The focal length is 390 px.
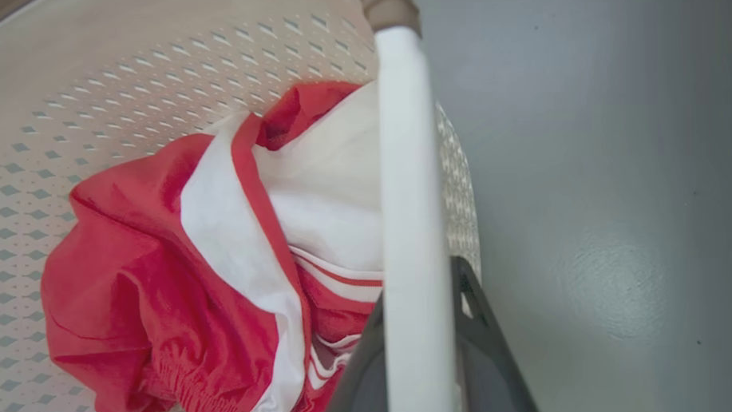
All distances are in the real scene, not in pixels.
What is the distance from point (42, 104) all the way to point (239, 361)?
0.510 ft

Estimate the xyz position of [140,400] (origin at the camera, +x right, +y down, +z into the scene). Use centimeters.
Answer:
(-12.5, 10.9, 22.1)

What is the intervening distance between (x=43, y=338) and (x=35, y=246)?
5.3 centimetres

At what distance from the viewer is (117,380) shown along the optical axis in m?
0.213

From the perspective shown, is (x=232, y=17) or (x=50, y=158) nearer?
(x=232, y=17)

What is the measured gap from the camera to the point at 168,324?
0.196 metres

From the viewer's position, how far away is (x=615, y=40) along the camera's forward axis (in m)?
0.182

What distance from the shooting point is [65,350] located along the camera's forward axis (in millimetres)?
205

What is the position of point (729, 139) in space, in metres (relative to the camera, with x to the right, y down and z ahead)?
(0.171, -0.033, 0.162)

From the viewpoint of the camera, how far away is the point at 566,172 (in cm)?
18.8

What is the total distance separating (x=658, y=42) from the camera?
6.89 inches

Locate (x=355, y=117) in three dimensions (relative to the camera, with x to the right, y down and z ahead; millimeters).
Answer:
(-4, -37, 170)

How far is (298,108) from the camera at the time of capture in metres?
0.190

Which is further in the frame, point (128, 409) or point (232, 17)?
point (128, 409)

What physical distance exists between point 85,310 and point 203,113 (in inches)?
4.51

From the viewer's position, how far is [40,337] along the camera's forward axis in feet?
0.754

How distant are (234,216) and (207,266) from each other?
0.109 feet

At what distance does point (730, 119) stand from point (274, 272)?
0.228 m

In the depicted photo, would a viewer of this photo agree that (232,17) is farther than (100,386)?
No

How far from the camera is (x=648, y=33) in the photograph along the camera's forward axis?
0.580 ft

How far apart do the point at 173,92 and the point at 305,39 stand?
3.23 inches
